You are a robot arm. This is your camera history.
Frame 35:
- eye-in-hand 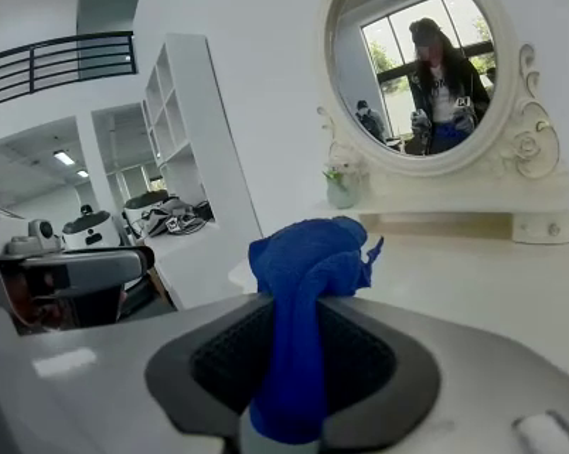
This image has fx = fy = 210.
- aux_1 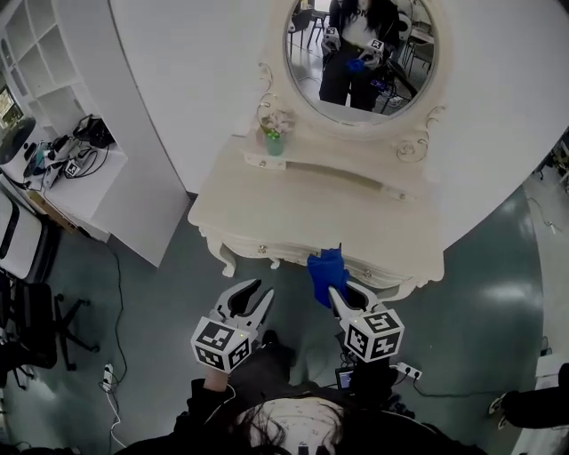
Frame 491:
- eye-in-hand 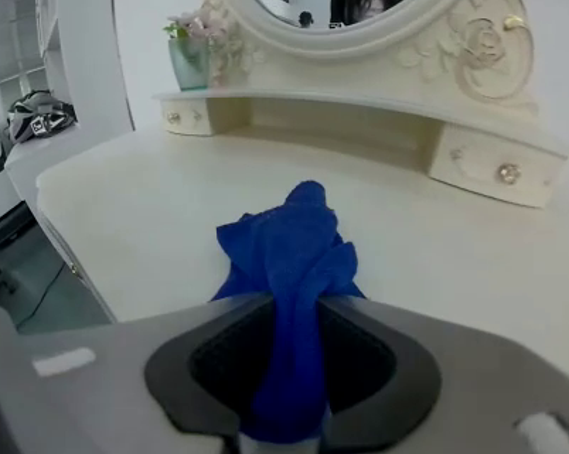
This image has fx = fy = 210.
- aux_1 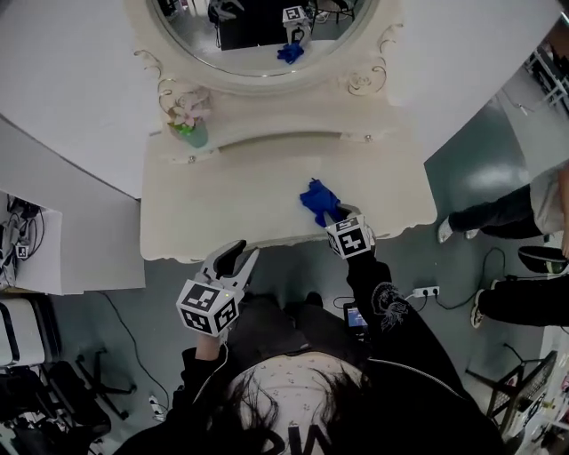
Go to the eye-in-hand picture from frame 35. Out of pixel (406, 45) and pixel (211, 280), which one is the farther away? pixel (211, 280)
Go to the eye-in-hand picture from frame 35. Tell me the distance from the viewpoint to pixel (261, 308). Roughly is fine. ~4 in
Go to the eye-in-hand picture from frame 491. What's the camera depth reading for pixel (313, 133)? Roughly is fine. ~15 in
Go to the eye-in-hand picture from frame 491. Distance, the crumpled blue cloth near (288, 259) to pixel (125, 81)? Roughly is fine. ~45 in
